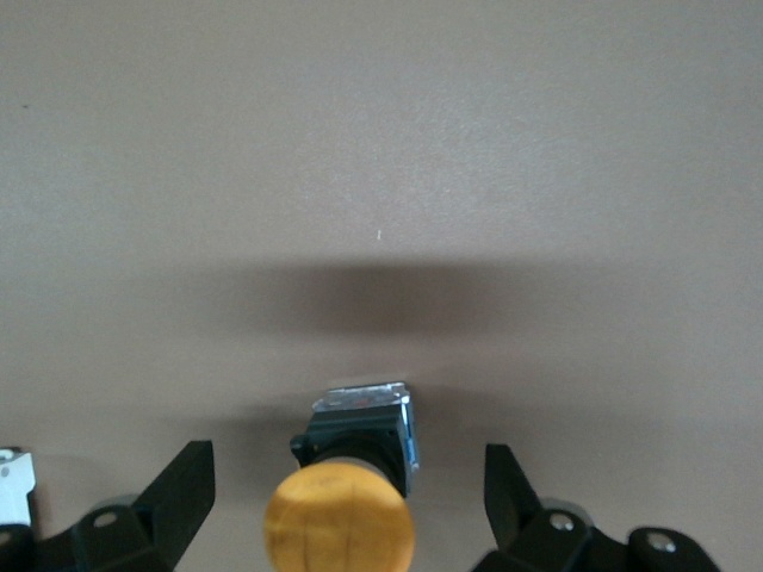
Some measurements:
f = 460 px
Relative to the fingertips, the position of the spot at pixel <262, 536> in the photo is lower.
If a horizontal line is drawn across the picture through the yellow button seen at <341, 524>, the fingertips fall above it.
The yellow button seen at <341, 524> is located 5.0 centimeters from the end effector's fingertips.
